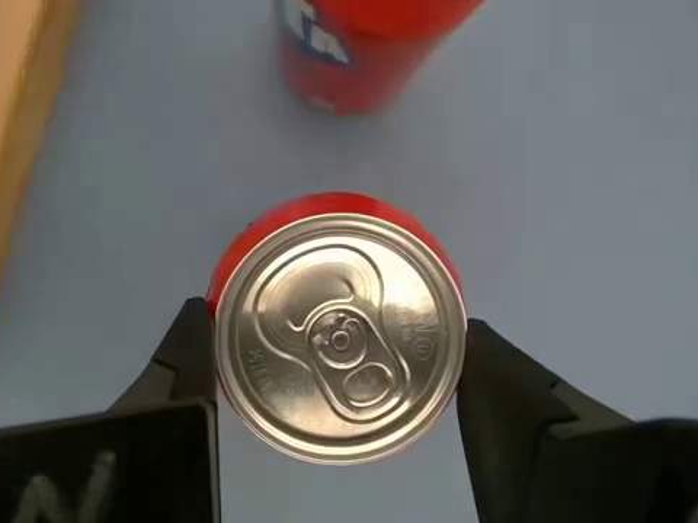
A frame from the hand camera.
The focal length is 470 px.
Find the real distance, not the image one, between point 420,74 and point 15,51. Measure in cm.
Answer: ~17.9 centimetres
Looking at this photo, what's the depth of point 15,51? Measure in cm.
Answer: ~18.8 centimetres
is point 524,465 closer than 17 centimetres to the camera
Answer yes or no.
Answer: yes
